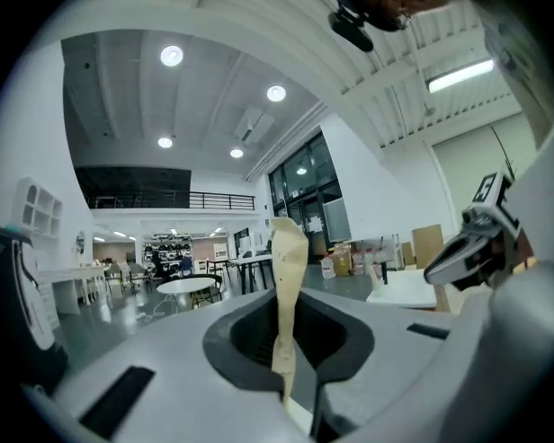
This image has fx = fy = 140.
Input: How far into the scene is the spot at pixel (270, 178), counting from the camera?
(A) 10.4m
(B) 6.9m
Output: B
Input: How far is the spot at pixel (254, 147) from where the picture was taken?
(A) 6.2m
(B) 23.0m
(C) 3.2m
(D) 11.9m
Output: A
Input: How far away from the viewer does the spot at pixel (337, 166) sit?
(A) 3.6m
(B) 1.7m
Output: A
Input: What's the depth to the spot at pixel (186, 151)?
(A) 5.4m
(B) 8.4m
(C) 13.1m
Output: A
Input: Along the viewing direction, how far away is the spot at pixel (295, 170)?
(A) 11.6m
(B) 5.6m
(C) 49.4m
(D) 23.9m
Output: B
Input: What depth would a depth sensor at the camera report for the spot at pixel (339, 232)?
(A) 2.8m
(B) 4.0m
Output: B
